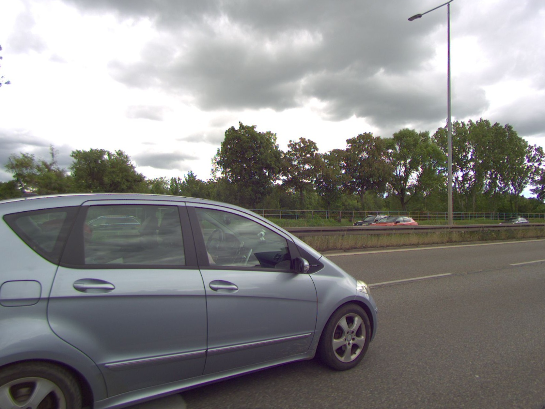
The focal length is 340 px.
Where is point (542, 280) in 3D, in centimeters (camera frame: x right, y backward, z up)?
(566, -738, -154)

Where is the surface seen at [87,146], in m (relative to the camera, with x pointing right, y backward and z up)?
(-12.84, -22.62, 3.86)

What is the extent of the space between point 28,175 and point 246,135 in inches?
810

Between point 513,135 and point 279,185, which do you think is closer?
point 279,185

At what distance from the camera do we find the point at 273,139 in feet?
150

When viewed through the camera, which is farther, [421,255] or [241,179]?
[241,179]

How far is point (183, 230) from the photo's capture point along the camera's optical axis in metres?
2.62

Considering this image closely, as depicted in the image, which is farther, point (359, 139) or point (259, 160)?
point (359, 139)

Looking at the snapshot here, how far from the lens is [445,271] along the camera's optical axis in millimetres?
8001

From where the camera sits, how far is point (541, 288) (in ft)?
22.0

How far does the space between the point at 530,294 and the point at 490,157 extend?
6786cm

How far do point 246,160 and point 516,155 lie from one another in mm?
59343

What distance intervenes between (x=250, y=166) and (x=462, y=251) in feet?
87.5

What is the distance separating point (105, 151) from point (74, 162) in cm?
258

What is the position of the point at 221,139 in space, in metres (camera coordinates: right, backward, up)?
(-5.95, -38.87, 7.31)

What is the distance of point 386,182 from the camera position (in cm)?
5355

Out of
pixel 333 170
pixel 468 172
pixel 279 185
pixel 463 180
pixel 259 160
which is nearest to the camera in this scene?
pixel 259 160

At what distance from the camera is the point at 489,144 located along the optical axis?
59590 millimetres

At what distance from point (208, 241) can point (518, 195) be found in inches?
3222

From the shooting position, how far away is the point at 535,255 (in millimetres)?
11389

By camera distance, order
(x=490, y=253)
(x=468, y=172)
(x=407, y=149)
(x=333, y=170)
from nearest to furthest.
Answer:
(x=490, y=253) → (x=333, y=170) → (x=407, y=149) → (x=468, y=172)

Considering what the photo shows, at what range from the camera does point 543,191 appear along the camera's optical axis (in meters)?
81.7

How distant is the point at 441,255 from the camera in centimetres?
1067
